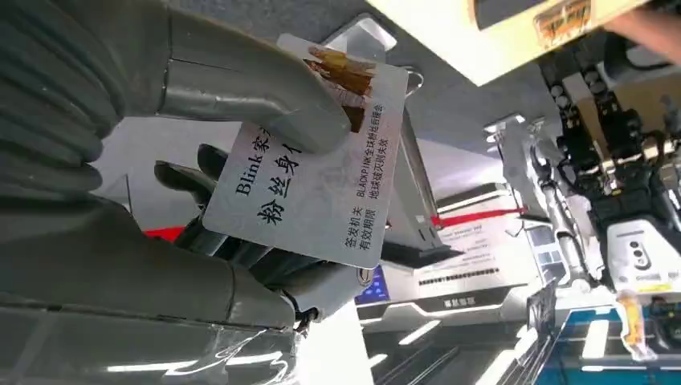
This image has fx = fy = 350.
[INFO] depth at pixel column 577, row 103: 1.80 m.
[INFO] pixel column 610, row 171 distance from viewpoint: 1.64 m.
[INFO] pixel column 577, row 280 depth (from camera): 1.78 m.
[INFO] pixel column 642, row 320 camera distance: 1.58 m.
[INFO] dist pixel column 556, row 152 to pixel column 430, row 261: 1.20 m.
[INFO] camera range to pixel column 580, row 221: 1.81 m.
